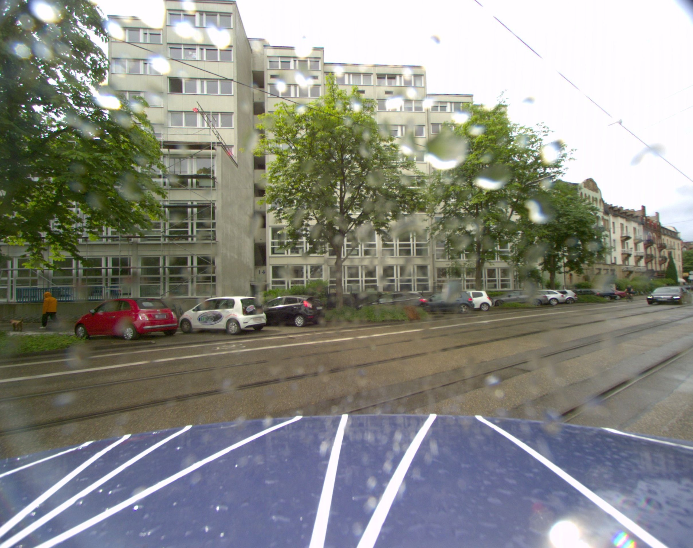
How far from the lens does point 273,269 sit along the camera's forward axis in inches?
1029

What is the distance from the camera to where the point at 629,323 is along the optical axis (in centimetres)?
1117

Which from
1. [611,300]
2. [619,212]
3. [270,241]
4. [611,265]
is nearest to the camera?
[270,241]

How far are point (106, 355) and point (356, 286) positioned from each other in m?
21.2

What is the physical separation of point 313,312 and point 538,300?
2014 cm

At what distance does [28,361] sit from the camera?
21.6 feet

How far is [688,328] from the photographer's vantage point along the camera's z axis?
9.67m

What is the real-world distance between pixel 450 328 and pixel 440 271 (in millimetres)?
27863

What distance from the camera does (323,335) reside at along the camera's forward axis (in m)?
10.1

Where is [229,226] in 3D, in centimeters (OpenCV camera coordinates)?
(-860, -339, 1912)

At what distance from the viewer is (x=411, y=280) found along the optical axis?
89.9ft

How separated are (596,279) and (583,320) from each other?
120ft

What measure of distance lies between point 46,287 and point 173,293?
7.85 metres

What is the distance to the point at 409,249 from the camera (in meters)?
27.5

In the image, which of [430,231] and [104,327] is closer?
[104,327]

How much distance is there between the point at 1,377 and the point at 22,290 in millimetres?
15066

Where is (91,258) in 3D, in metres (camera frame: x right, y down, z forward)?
(-16.89, -0.99, 17.18)

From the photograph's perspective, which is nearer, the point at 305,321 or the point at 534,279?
the point at 305,321

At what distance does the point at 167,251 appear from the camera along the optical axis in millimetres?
17357

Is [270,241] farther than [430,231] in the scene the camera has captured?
No

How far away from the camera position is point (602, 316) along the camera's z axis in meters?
14.2

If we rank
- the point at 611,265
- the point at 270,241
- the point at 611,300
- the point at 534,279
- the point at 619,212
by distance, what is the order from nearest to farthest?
the point at 270,241 < the point at 611,300 < the point at 534,279 < the point at 611,265 < the point at 619,212

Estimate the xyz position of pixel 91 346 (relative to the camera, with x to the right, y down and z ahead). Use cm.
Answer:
(-833, 236, 835)
